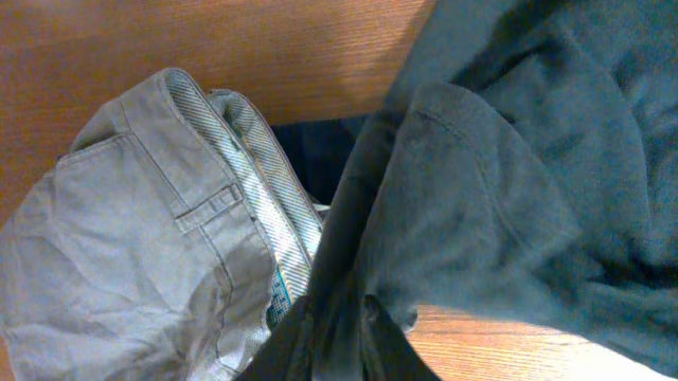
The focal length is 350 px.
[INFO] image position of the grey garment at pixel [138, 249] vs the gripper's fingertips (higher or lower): higher
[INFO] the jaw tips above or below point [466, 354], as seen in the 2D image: above
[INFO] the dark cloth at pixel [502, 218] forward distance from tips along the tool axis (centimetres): 11.4
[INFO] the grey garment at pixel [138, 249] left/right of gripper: left
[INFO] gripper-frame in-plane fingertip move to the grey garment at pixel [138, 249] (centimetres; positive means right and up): -12.8, -5.6
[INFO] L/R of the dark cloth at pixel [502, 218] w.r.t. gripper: right
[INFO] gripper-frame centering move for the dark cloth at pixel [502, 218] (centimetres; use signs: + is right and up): 10.2, -3.7
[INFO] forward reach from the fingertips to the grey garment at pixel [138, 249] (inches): 4.2
